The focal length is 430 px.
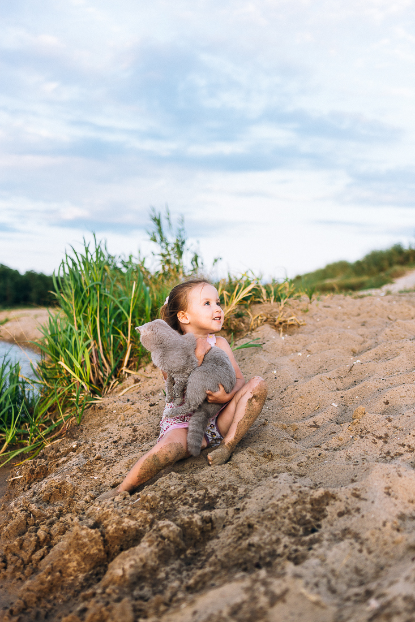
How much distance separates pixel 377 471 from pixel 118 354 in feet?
9.41

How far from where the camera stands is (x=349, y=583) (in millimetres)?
1367

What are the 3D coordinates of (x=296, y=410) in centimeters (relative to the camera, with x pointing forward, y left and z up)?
(308, -65, -72)

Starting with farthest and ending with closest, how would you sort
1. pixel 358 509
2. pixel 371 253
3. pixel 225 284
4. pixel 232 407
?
pixel 371 253, pixel 225 284, pixel 232 407, pixel 358 509

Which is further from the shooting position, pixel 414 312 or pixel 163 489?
pixel 414 312

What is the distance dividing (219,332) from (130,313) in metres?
1.05

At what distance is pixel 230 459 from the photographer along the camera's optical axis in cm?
247

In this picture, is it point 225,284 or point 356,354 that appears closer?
point 356,354

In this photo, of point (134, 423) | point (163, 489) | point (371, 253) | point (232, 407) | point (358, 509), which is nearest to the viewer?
point (358, 509)

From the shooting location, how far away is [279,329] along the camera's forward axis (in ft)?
15.2

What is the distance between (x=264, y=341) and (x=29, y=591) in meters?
3.00

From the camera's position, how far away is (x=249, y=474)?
2.24 metres

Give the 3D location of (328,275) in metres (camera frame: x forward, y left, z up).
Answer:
(16.88, -4.80, 1.43)

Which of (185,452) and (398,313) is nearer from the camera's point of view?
(185,452)

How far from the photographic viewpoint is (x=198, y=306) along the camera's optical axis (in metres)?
2.71

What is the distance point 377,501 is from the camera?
1.72 metres

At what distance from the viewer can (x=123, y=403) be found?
147 inches

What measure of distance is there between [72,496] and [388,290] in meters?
6.33

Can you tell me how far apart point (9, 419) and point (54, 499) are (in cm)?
167

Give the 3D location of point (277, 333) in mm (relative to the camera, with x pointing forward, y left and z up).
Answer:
(4527, -741, -238)

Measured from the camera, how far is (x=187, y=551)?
1740mm

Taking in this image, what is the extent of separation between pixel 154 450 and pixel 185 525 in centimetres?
62

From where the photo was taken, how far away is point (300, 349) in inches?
163
